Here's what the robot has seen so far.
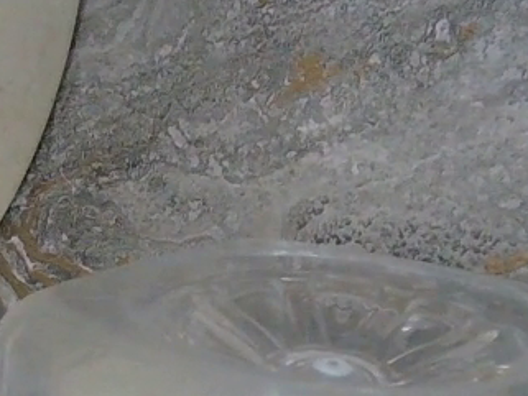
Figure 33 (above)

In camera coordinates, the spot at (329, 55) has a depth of 11.3 cm.
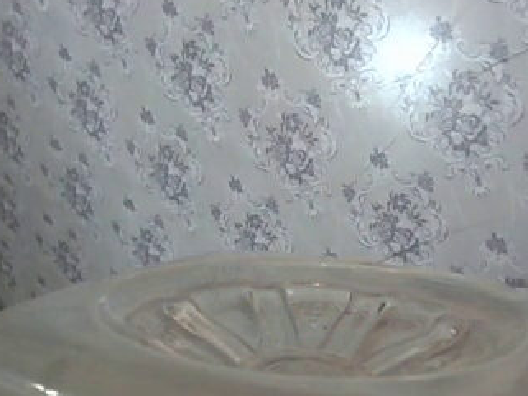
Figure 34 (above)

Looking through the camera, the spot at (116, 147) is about 51.9 cm away.
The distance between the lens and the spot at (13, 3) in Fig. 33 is 12.4 cm.
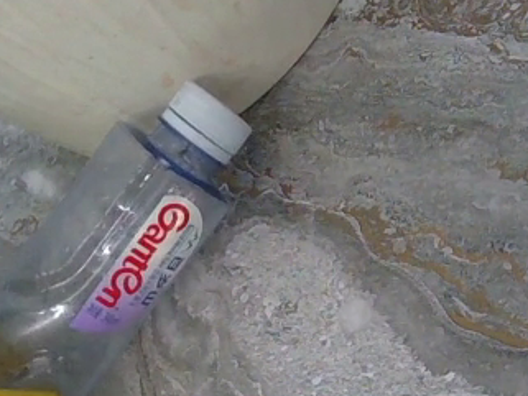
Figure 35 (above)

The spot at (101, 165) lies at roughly 23.2 cm from the camera.
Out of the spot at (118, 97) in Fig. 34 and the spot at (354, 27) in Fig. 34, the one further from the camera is the spot at (118, 97) in Fig. 34.
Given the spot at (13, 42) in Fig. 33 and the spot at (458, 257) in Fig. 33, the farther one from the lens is the spot at (13, 42) in Fig. 33.
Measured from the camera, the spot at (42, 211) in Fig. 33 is 14.4 cm away.
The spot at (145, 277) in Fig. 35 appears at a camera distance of 23.5 cm.
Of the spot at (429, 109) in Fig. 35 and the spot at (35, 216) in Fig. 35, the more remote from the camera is the spot at (35, 216) in Fig. 35.
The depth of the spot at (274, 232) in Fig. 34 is 46.8 cm.
